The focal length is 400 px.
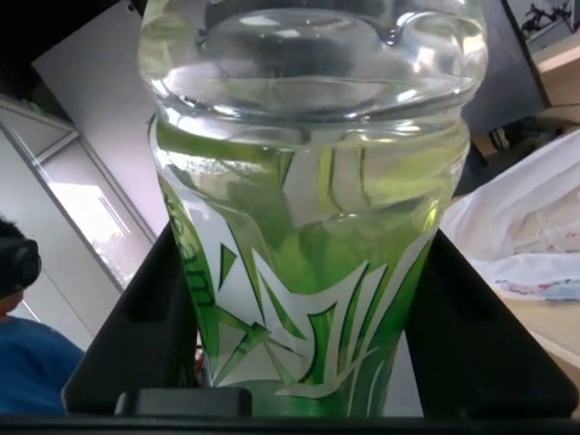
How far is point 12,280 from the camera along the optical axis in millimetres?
201

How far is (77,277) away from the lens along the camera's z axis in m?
2.556

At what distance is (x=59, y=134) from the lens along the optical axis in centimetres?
344.2

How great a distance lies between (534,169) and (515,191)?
0.131 ft

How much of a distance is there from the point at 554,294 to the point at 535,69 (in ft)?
1.662

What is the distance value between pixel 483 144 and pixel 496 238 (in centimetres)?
46.7

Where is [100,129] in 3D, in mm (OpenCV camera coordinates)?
(-1765, -817, 3585)

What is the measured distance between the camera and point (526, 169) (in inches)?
24.01

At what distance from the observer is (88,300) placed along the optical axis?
256.2cm

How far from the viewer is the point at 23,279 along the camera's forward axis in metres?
0.208

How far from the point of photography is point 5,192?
2.495 m

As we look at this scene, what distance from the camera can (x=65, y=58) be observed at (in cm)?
348.8

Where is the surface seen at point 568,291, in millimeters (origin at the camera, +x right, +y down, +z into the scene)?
(288, 77, 426)

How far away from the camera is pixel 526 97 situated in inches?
31.16

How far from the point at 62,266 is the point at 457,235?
262.7cm

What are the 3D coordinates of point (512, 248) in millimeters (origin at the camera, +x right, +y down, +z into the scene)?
(316, 44, 580)
